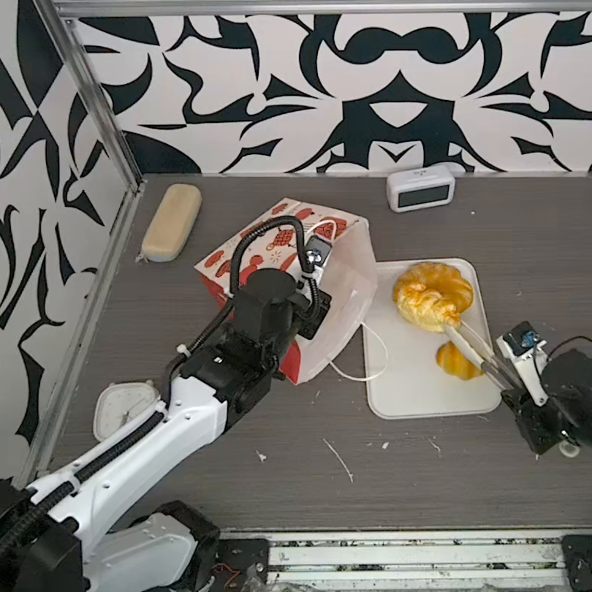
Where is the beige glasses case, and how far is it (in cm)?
(176, 207), 112.3 cm
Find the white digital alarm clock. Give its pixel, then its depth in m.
(408, 189), 1.124 m
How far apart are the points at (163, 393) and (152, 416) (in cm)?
3.9
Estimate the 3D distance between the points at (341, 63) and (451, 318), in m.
0.550
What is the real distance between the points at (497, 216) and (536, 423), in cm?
57.4
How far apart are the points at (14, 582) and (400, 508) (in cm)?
52.9
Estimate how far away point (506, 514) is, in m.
0.802
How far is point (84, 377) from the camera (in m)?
0.954
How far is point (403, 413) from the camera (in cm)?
87.6
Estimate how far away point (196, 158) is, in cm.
124.2
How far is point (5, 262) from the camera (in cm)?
86.7
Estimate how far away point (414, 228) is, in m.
1.142
